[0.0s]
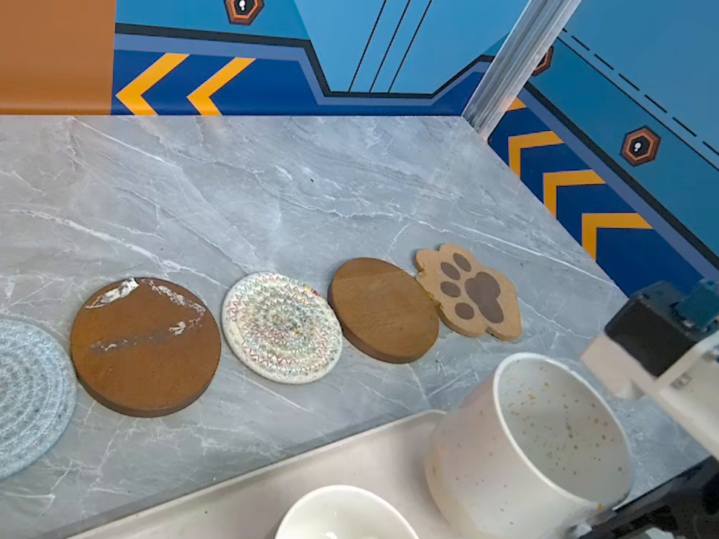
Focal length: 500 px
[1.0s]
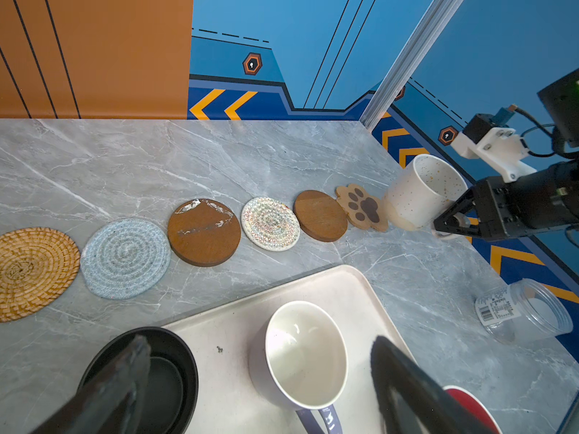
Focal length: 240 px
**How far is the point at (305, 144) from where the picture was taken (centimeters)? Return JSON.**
{"estimate_cm": 61.5}

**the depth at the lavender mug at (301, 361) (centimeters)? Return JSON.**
{"estimate_cm": 30.9}

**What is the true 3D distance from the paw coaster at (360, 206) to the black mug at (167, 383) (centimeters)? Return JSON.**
{"estimate_cm": 44.7}

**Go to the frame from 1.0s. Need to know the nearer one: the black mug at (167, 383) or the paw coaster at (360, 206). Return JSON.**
{"estimate": "black mug"}

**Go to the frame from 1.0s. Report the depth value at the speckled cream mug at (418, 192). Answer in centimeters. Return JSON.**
{"estimate_cm": 38.1}

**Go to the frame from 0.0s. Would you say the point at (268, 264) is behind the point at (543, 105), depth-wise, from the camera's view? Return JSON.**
{"estimate": false}

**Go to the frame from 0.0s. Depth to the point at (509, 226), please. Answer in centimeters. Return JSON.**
{"estimate_cm": 68.5}

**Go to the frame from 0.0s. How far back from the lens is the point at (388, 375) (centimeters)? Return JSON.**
{"estimate_cm": 44.2}

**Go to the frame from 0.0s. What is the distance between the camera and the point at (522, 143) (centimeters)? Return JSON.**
{"estimate_cm": 85.6}

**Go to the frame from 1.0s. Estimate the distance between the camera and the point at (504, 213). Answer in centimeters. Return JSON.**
{"estimate_cm": 30.0}

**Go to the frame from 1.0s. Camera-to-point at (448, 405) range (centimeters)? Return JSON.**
{"estimate_cm": 6.7}

